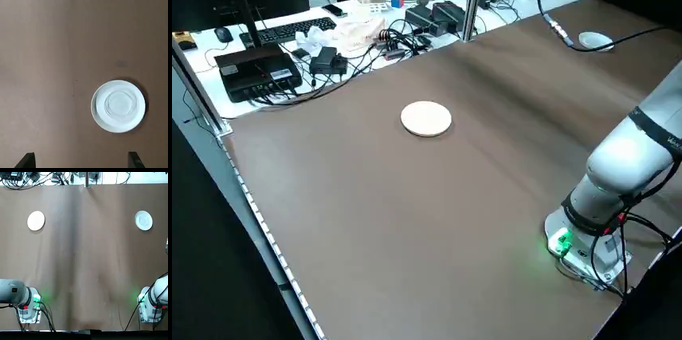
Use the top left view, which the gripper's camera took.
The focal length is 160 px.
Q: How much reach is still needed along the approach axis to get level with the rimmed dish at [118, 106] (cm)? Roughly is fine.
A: 40 cm
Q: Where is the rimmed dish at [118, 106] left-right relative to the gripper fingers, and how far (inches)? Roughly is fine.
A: 4 in right
